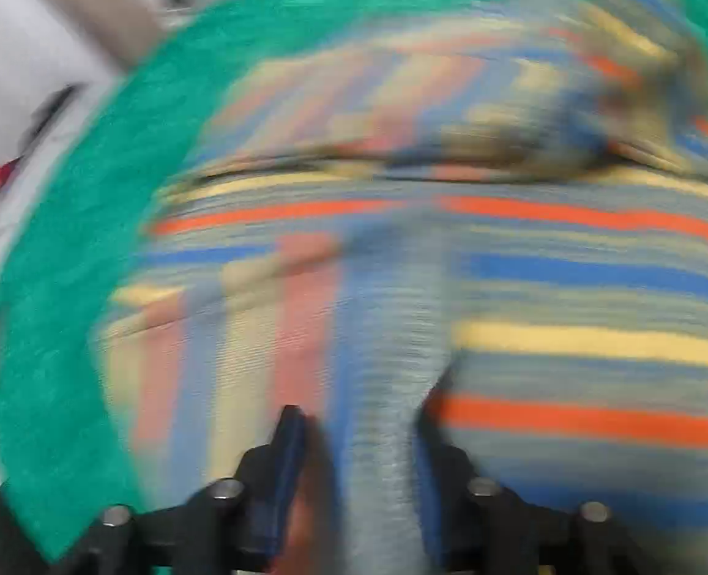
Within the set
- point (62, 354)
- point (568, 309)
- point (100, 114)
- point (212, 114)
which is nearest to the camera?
point (568, 309)

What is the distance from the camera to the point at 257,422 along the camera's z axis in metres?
0.117

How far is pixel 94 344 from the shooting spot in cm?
18.9

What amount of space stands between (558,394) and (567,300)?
2.8 centimetres

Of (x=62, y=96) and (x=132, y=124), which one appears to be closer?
(x=132, y=124)

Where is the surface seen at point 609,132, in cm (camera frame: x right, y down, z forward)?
(10.0, -6.3, 11.4)

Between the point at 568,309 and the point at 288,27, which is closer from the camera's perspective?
the point at 568,309

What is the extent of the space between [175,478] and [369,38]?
0.946 feet

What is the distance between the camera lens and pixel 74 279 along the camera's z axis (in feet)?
0.820

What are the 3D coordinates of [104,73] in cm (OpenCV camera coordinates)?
(-150.9, -136.4, 166.2)

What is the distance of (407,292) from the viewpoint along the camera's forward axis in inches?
4.64

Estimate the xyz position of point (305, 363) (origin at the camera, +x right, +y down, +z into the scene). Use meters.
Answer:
(-0.016, 0.025, 0.121)

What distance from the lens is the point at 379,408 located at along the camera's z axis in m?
0.103

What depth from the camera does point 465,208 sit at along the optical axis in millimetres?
126

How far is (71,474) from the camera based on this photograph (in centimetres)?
15.1

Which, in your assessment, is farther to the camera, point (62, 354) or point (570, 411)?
point (62, 354)

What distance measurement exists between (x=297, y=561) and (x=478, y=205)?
0.425ft

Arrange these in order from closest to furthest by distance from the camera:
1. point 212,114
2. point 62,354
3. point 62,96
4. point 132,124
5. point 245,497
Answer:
point 245,497
point 62,354
point 212,114
point 132,124
point 62,96

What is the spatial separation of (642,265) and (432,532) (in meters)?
0.096

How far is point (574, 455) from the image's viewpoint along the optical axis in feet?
0.248

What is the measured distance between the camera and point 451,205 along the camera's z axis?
129mm

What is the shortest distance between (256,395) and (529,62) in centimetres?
19.6

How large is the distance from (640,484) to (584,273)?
0.062 m
